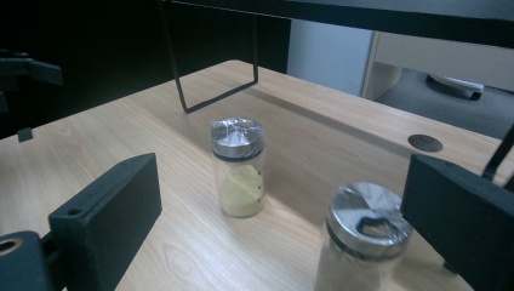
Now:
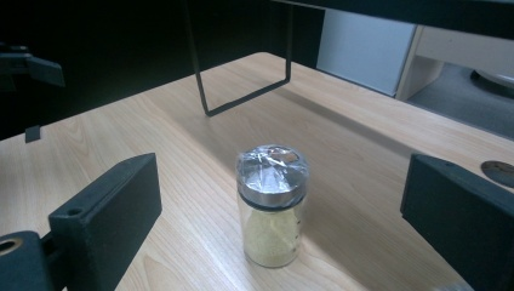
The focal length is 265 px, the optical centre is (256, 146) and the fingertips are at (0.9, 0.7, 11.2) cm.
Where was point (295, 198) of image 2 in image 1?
[253, 150]
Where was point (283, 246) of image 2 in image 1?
[249, 196]
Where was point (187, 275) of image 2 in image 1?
[174, 228]
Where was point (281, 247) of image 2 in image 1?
[248, 197]
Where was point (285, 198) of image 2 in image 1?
[246, 149]
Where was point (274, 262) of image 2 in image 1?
[244, 211]
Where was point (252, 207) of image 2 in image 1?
[222, 161]
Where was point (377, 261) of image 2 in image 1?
[326, 207]
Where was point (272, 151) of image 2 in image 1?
[236, 121]
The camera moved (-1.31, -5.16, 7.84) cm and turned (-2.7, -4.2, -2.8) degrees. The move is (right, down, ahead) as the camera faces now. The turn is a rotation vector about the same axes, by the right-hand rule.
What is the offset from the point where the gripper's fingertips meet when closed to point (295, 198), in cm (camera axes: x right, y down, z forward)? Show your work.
Same point in image 1: (253, 150)
Lens distortion: small
Without the rotation = (253, 150) rotated by (2.7, 4.2, 2.8) degrees = (273, 138)
Parallax in y = 138 - 198 = -60 px
Pixels from centre = 138 - 146 = -8 px
Depth = (focal length * move down - pixels from centre * move ahead) / parallax = (265 * (-5.16) - (-8) * 7.84) / (-60) = (-1367.4 - (-62.72)) / (-60) = -1304.68 / (-60) = 21.7 cm
Right of the camera = (x - centre x) * depth / focal length = (295 - 256) * 21.7 / 265 = 3.2 cm
Down from the camera = (y - centre y) * depth / focal length = (198 - 146) * 21.7 / 265 = 4.3 cm
From the fingertips = (right, down, depth) - fingertips = (3.2, 4.3, 21.7) - (0.9, 0.7, 11.2) = (2.3, 3.6, 10.5) cm
Between the fingers? no
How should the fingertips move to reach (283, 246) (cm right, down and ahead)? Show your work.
Same point in image 1: (249, 196)
Lens distortion: small
Without the rotation = (249, 196) rotated by (2.7, 4.2, 2.8) degrees = (266, 183)
Parallax in y = 183 - 246 = -63 px
Pixels from centre = 183 - 146 = 37 px
Depth = (focal length * move down - pixels from centre * move ahead) / parallax = (265 * (-5.16) - 37 * 7.84) / (-63) = (-1367.4 - 290.08) / (-63) = -1657.48 / (-63) = 26.3 cm
Right of the camera = (x - centre x) * depth / focal length = (283 - 256) * 26.3 / 265 = 2.7 cm
Down from the camera = (y - centre y) * depth / focal length = (246 - 146) * 26.3 / 265 = 9.9 cm
From the fingertips = (right, down, depth) - fingertips = (2.7, 9.9, 26.3) - (0.9, 0.7, 11.2) = (1.8, 9.2, 15.1) cm
Between the fingers? no
